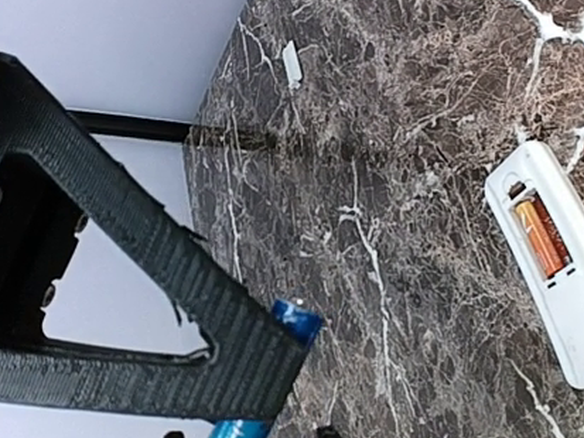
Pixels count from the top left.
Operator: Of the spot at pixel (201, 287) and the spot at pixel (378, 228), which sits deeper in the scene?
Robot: Farther: the spot at pixel (378, 228)
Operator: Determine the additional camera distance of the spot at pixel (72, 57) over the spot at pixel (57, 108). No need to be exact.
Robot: The spot at pixel (72, 57) sits 66 cm further back.
